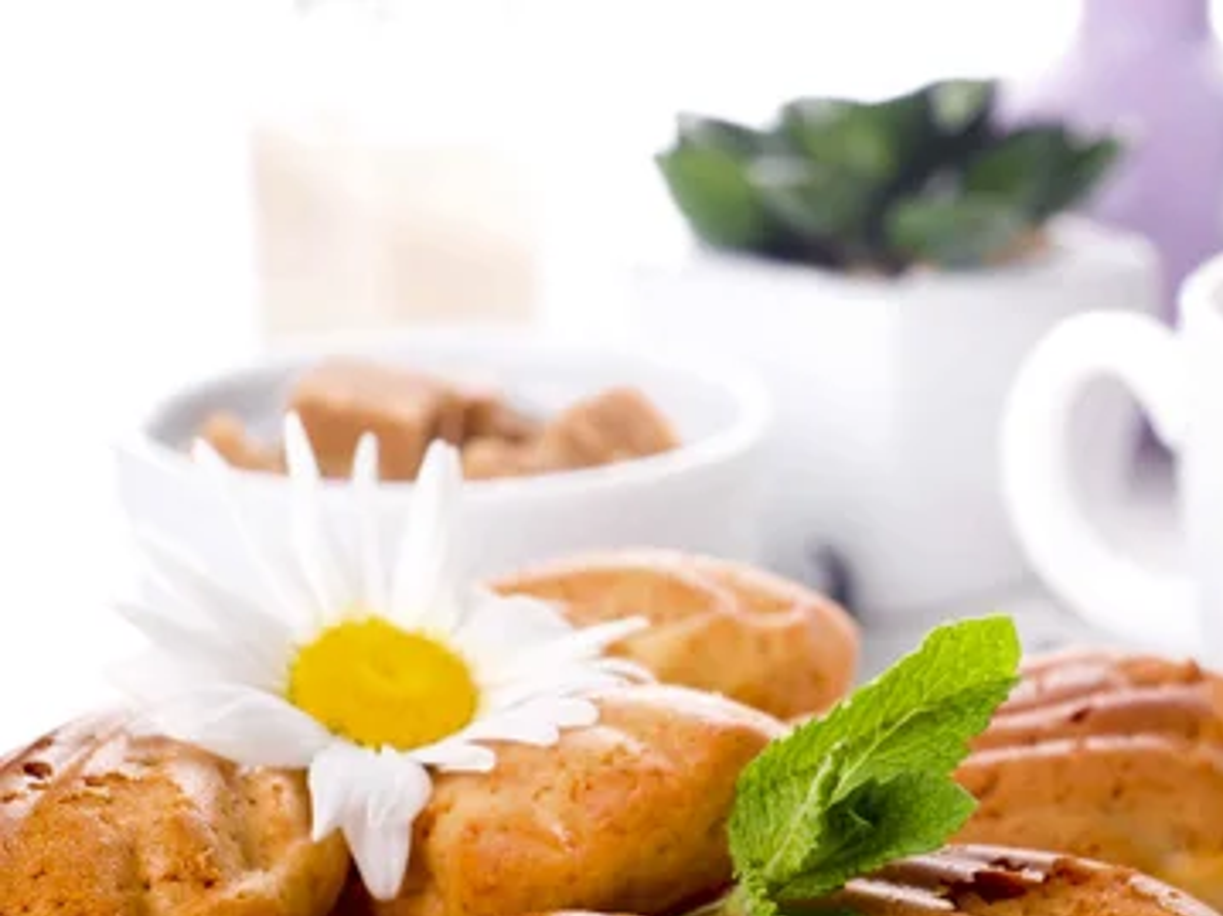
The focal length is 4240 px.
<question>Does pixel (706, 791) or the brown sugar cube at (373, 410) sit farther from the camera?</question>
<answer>brown sugar cube at (373, 410)</answer>
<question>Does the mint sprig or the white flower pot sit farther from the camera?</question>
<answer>white flower pot</answer>
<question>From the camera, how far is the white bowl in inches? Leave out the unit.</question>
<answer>25.2</answer>
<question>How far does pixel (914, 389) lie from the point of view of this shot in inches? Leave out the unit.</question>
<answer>28.8</answer>
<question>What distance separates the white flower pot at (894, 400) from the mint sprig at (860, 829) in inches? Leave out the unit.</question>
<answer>9.0</answer>
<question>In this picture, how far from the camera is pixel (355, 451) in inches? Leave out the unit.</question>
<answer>25.8</answer>
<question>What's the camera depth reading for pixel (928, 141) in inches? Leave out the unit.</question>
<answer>29.0</answer>
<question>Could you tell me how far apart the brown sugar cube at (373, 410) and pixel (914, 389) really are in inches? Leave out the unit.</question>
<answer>4.2</answer>
